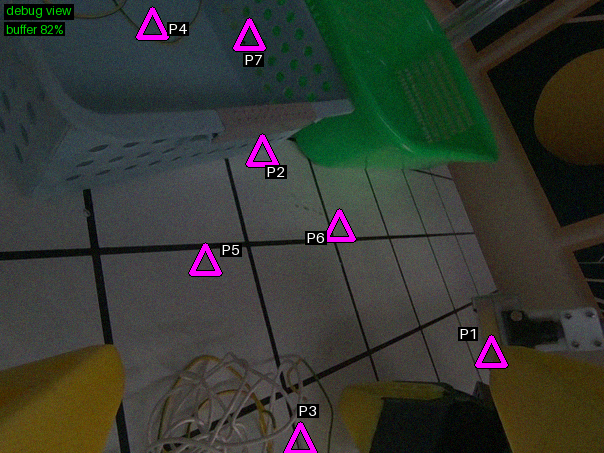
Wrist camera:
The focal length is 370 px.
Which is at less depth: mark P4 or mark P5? mark P5
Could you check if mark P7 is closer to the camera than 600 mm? yes
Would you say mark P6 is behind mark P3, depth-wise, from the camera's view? yes
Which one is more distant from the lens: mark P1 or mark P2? mark P2
